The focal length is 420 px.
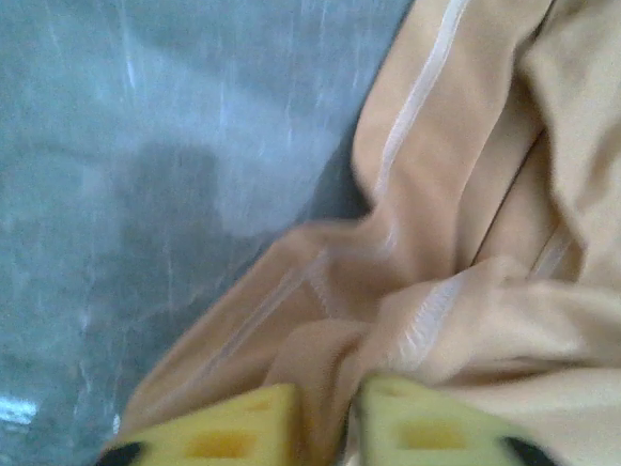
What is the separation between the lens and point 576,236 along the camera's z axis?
183 mm

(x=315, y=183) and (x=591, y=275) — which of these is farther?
(x=591, y=275)

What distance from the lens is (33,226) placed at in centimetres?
12.4

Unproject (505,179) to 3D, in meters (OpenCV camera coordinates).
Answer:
(0.082, -0.023, 0.175)

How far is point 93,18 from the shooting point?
0.123 m

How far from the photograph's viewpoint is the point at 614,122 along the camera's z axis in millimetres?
190

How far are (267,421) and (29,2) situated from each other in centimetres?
12.8

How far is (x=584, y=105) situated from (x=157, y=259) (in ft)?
0.598

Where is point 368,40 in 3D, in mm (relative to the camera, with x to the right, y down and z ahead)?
(21, -69, 149)

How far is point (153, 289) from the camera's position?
136 mm

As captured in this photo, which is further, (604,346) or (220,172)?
(604,346)

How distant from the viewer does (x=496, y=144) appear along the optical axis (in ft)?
0.565

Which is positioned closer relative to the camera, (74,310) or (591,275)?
(74,310)

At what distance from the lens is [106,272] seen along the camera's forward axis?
13.2 centimetres

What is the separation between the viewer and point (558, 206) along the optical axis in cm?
18.3

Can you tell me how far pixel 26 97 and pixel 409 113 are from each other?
12.4 centimetres

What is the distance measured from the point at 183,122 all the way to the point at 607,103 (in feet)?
0.594

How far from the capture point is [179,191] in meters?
0.136

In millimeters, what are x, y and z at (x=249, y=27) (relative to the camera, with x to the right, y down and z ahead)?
(-20, -67, 136)

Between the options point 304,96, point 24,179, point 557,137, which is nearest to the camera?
point 24,179

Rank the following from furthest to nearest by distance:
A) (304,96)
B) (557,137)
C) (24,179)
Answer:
1. (557,137)
2. (304,96)
3. (24,179)

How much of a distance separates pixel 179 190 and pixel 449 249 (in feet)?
0.338

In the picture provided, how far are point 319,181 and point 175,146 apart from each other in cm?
4.9
